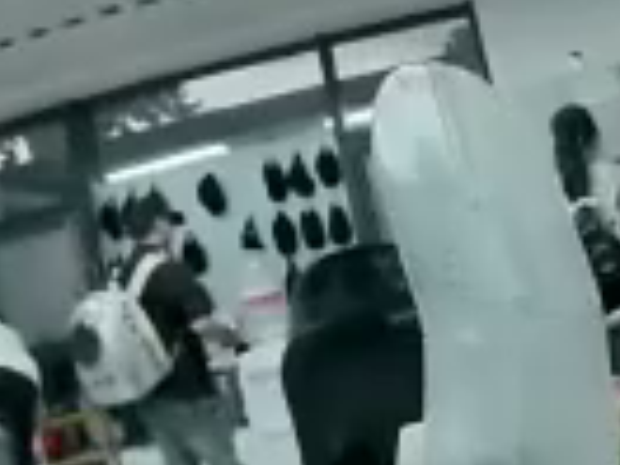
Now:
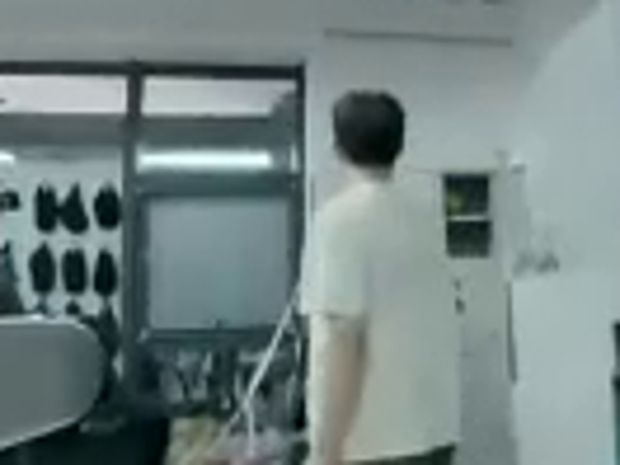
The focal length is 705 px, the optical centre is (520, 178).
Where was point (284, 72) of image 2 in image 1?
[455, 11]
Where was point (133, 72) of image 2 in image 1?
[321, 45]
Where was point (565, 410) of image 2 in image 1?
out of view
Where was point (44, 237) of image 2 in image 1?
[279, 205]
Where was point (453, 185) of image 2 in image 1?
out of view
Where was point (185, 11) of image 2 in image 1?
out of view
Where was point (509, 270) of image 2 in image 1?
out of view
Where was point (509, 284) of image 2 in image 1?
out of view
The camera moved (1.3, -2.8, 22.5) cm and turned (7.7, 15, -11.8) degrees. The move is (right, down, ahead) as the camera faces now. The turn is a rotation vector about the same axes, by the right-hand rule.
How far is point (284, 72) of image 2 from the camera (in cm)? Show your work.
Same point in image 1: (455, 11)
Lens distortion: too large to triangulate
Estimated depth ~ 383.0 cm
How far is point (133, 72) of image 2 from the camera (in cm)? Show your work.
Same point in image 1: (321, 45)
Lens distortion: too large to triangulate
Estimated depth ~ 353.9 cm
